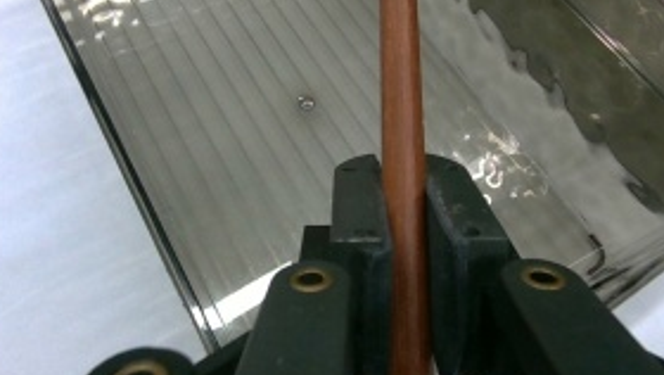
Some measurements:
**Check which of the spot at pixel (122,302) and the spot at pixel (8,103) is farther from the camera.**
The spot at pixel (8,103).

**Check which of the spot at pixel (352,131) and the spot at pixel (117,288) is farther from the camera.**
The spot at pixel (352,131).

**Check which of the spot at pixel (198,200) and the spot at pixel (326,67) is farther from the camera.**
The spot at pixel (326,67).

